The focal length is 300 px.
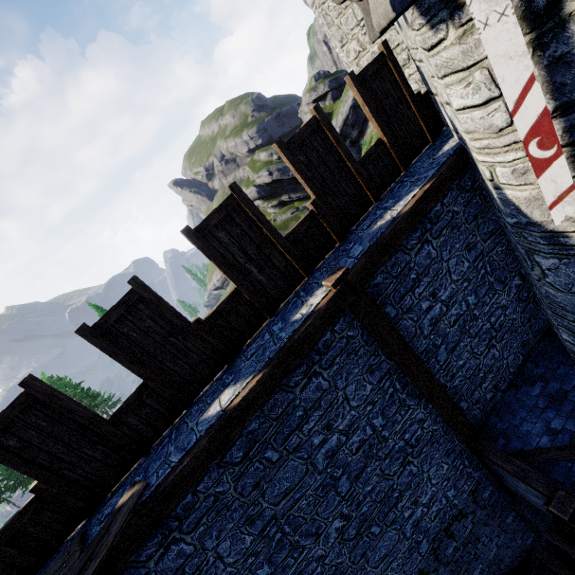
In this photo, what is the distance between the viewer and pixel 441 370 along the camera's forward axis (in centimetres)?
584

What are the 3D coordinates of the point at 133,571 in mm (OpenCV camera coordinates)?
(-2052, 3784, 3989)

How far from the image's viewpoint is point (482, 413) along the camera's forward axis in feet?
21.3

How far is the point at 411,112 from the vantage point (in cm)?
603

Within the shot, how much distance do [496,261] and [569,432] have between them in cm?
339

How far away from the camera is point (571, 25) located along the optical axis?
2677mm

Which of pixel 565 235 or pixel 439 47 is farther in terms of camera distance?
pixel 565 235

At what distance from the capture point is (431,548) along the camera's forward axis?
6394 mm

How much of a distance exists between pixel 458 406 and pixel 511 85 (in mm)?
5487

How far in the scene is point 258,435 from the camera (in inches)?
176

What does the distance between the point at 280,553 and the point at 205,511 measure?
66.6 inches

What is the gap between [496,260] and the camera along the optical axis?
607 cm

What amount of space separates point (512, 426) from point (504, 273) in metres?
3.16

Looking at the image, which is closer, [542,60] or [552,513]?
[542,60]

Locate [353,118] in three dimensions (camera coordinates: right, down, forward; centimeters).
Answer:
(985, -2493, 4522)

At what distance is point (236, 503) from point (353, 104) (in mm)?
50255

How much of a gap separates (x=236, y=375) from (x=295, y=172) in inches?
138

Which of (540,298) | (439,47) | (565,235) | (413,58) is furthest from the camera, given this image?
(540,298)

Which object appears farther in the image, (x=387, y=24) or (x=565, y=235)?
(x=565, y=235)

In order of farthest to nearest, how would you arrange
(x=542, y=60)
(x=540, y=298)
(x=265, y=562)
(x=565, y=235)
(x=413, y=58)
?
(x=540, y=298) > (x=413, y=58) > (x=265, y=562) > (x=565, y=235) > (x=542, y=60)

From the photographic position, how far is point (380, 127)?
5.73 metres

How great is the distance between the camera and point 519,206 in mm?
4346

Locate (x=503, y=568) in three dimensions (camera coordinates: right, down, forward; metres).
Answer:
(5.63, 7.33, 7.66)
